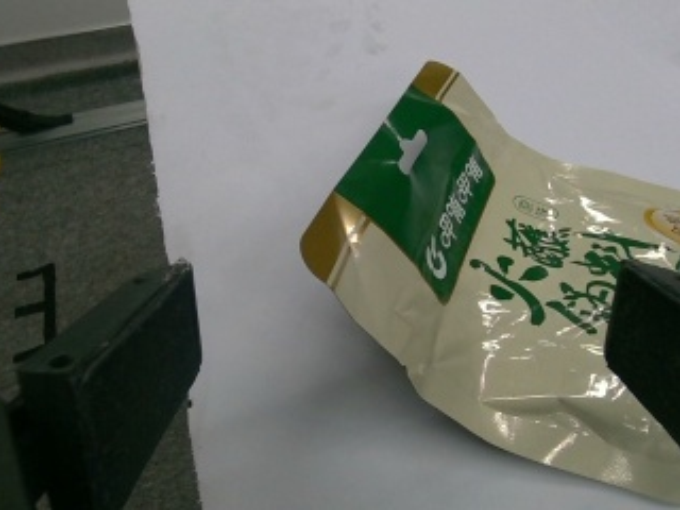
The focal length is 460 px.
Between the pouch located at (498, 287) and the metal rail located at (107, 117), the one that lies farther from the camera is the metal rail.
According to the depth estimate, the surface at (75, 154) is 109 centimeters from the camera.
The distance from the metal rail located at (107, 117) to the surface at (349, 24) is 111 centimeters.
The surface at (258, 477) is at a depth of 12 centimeters.
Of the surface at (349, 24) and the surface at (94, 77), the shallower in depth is the surface at (349, 24).
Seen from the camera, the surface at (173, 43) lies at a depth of 25 centimeters.
